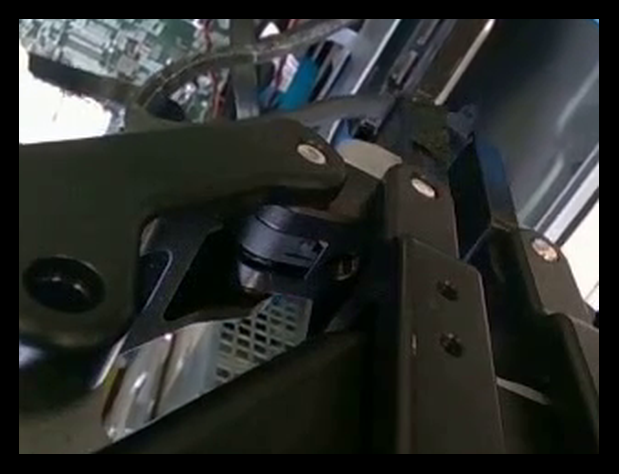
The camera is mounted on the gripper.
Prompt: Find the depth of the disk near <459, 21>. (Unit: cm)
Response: 19.1 cm

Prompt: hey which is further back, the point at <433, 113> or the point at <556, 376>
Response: the point at <433, 113>

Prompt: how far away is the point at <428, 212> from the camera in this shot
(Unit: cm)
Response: 11.4 cm

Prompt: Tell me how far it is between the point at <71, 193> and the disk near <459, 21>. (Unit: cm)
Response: 13.8 cm

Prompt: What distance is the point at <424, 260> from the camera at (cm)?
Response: 9.5 cm

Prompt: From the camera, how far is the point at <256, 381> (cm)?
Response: 7.8 cm

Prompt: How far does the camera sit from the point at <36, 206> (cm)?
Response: 7.9 cm

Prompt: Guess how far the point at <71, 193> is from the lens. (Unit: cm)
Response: 8.3 cm

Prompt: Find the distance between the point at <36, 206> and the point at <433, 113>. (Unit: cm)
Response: 9.4 cm

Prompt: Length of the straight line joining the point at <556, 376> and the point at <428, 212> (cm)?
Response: 3.4 cm

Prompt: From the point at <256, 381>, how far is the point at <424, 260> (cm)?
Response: 2.9 cm

